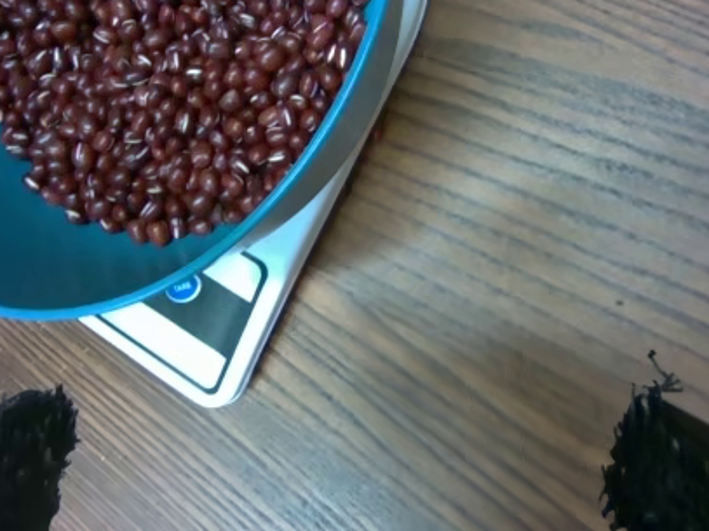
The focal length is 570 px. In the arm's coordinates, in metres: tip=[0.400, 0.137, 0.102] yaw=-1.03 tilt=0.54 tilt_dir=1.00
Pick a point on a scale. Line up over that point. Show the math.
Scale: pixel (192, 333)
Going straight down, the gripper lands at: (429, 328)
Error right in the image ≈ -0.084 m
Error up in the image ≈ -0.003 m
Image right, in the arm's axes = (cos(yaw), sin(yaw)) = (cos(-1.03), sin(-1.03)) = (0.515, -0.857)
Image up, in the arm's axes = (-sin(yaw), cos(yaw)) = (0.857, 0.515)
Move = error right × image right + error up × image up = -0.084 × (0.515, -0.857) + (-0.003) × (0.857, 0.515) = (-0.046, 0.070) m
New position = tip + move = (0.400, 0.137) + (-0.046, 0.070) = (0.354, 0.207) m
Distance to move = √((-0.046)² + 0.070²) = 0.084 m
Lined up before the move (within 0.02 m)? 0.084 ≥ 0.02, so no
